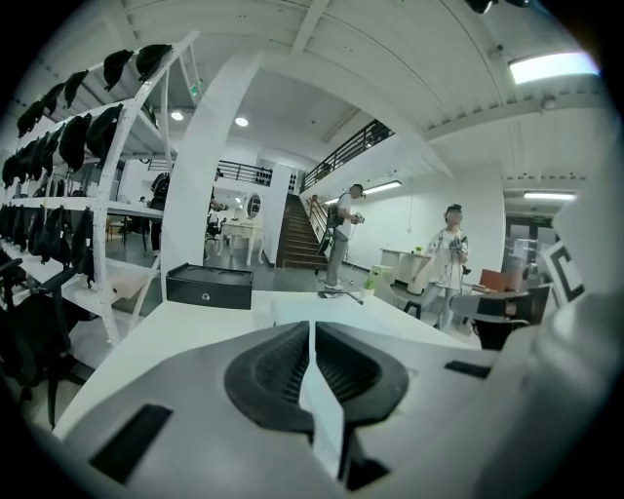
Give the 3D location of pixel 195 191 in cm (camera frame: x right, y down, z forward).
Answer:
(-76.6, -38.5, 78.6)

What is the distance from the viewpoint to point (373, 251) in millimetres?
3862

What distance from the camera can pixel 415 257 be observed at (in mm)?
2583

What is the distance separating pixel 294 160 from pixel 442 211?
589.9 centimetres

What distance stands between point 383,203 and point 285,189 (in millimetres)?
2641

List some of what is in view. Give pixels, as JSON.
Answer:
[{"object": "sheet", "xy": [324, 418]}]

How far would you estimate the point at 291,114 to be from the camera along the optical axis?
445.6 cm

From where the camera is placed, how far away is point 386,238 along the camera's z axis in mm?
3537

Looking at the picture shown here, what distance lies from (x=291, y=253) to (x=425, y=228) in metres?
3.128

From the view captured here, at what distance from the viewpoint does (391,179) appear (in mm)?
3311

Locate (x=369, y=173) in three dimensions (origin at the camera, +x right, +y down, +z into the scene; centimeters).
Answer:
(140.9, -187.0, 326.2)

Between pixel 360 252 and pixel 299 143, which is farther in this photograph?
pixel 299 143

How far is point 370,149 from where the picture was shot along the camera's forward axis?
8.748ft

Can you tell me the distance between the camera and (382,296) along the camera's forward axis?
1.083 metres

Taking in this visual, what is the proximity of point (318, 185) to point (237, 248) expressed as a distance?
132.05 inches

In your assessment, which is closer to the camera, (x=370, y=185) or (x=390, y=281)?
(x=390, y=281)

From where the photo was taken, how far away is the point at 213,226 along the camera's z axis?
167.42 inches
